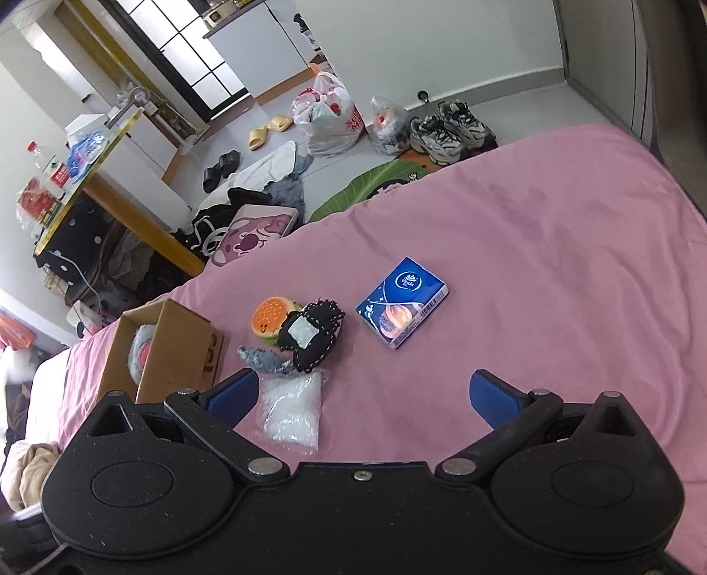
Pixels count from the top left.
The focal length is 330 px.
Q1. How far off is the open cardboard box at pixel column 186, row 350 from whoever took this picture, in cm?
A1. 32.8 centimetres

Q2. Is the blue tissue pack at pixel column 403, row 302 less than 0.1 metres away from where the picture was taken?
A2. nope

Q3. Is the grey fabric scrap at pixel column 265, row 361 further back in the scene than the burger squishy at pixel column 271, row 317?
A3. nope

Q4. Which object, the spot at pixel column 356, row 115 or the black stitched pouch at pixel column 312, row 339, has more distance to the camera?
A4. the spot at pixel column 356, row 115

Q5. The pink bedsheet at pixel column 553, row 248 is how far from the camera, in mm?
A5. 250 millimetres

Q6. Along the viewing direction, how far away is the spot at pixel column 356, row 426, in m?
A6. 0.262 metres

